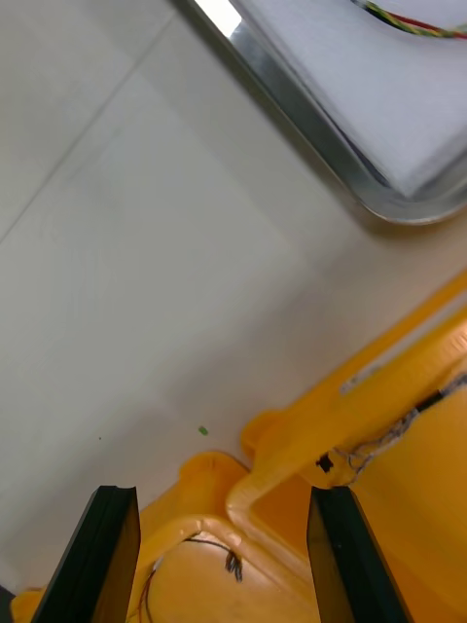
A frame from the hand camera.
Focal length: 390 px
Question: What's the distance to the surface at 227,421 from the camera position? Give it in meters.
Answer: 0.285 m

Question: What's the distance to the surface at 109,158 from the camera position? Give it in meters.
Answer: 0.225 m

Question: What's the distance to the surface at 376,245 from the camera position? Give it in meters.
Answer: 0.232 m

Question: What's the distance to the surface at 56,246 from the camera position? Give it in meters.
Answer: 0.244 m

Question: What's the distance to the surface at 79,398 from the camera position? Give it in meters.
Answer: 0.281 m

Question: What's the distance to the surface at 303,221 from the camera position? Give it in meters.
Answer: 0.231 m

